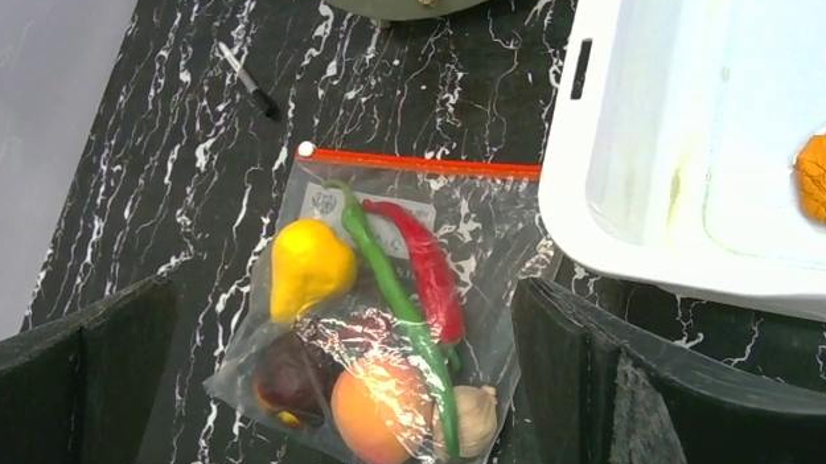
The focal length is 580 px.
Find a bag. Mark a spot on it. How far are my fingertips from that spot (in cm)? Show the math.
Where the fingertips would meet: pixel (342, 288), depth ≈ 14.9 cm
Bag: pixel (368, 356), depth ≈ 42.3 cm
Ahead = object depth − fingertip depth = 42.3 − 14.9 = 27.4 cm
Right of the fingertips ≈ 0.3 cm
Down from the fingertips ≈ 8.1 cm
Straight-line distance = √(ahead² + right² + down²) = √(27.4² + 0.3² + 8.1²) = 28.6 cm
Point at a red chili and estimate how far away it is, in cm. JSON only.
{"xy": [438, 292], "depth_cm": 43.8}
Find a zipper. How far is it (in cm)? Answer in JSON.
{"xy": [309, 154], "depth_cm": 54.5}
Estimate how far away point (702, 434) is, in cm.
6.8
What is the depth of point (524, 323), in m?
0.141
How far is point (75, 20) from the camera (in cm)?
82.9
